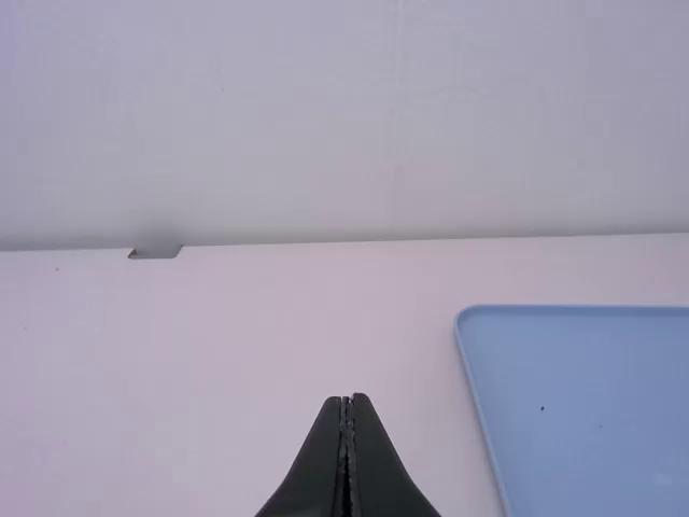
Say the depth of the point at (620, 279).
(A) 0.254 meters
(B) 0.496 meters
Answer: (B) 0.496 meters
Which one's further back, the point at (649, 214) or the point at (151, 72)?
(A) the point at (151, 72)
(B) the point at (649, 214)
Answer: (B) the point at (649, 214)
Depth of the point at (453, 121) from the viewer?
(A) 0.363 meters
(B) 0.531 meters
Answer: (B) 0.531 meters
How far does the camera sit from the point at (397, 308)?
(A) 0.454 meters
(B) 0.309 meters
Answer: (A) 0.454 meters
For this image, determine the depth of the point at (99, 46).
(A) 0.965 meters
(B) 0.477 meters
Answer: (B) 0.477 meters
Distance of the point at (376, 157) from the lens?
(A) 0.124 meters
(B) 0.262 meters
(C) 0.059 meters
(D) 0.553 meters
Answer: (D) 0.553 meters
